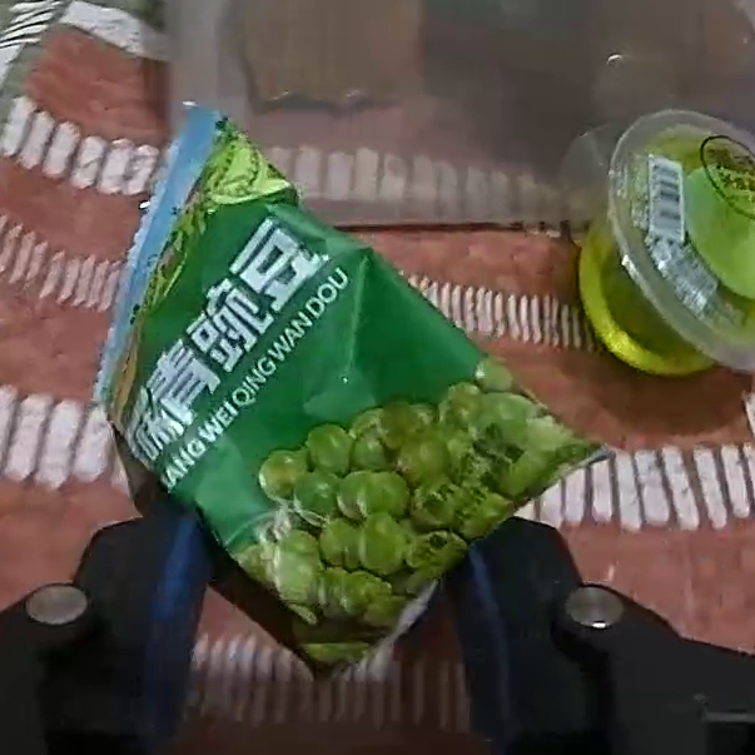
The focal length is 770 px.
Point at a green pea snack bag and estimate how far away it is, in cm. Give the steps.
Pixel: (276, 371)
Endpoints: (193, 506), (398, 275)
Apparent size = √((398 - 193)² + (506 - 275)²) = 309 px
Actual size ≈ 4.1 cm
Depth = focal length · actual size / apparent size = 770 · 4.1 / 309 = 10.2 cm
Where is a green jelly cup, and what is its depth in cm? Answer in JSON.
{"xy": [700, 264], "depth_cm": 13.4}
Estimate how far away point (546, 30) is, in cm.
12.9
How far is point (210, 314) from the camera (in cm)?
10.5
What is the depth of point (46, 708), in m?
0.063
